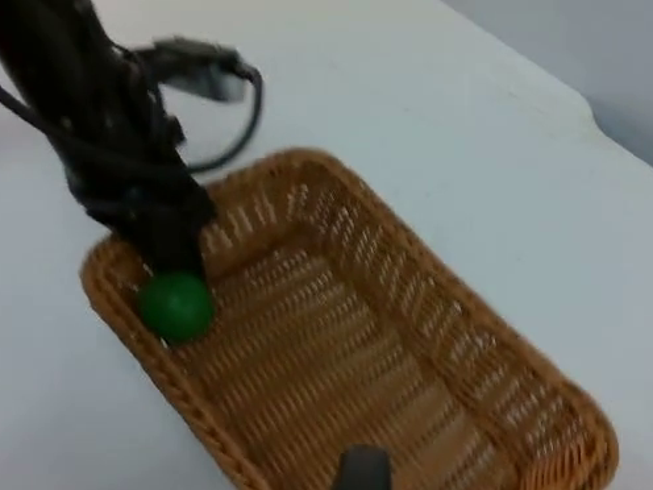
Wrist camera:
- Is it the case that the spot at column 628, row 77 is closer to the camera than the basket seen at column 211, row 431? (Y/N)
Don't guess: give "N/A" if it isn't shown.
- N
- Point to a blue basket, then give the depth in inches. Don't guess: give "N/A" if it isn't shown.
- N/A
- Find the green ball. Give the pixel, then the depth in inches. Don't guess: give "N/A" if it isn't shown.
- column 175, row 304, 19.8 inches
